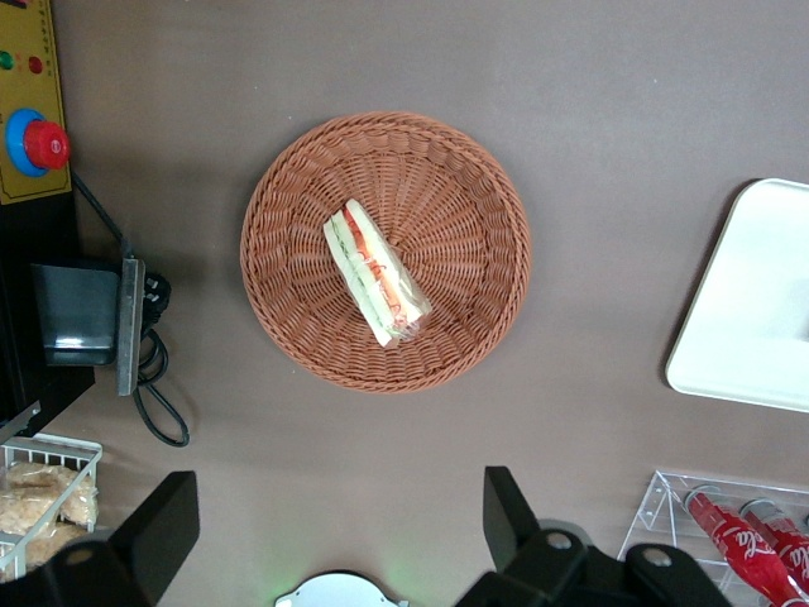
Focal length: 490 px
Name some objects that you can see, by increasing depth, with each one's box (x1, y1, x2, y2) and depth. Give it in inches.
1. wrapped sandwich: [324, 199, 431, 348]; 17.7 in
2. brown wicker basket: [240, 113, 531, 393]; 20.6 in
3. red cola bottle: [685, 486, 809, 607]; 23.1 in
4. white tray: [666, 180, 809, 411]; 23.2 in
5. packaged bread: [6, 462, 97, 526]; 24.1 in
6. packaged bread: [25, 522, 87, 570]; 24.5 in

